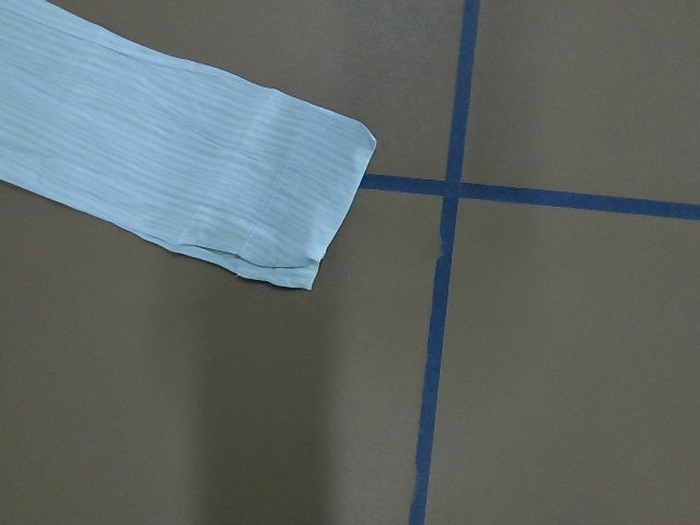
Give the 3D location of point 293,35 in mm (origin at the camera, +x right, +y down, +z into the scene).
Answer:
(-38, -149, 334)

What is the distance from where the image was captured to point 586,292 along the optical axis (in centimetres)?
32.8

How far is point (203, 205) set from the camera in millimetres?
330

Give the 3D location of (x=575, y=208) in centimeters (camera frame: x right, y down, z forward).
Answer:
(14.5, -3.4, 32.8)

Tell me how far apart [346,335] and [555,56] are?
0.745 feet

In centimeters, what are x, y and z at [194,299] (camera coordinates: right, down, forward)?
(-10.5, 2.6, 33.7)

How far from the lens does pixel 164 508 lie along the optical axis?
1.091 feet

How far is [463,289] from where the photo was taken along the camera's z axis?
330 mm

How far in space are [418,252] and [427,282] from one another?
21 millimetres

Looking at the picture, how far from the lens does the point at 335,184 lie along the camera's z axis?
1.079 ft

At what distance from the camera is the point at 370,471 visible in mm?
330

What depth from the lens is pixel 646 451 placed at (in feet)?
1.072

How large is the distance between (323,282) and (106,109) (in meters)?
0.184

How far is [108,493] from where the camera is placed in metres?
0.334

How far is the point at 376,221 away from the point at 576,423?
185 millimetres

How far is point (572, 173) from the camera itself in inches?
12.90

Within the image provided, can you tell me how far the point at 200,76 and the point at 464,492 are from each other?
0.324 meters

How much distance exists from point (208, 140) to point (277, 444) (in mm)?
206
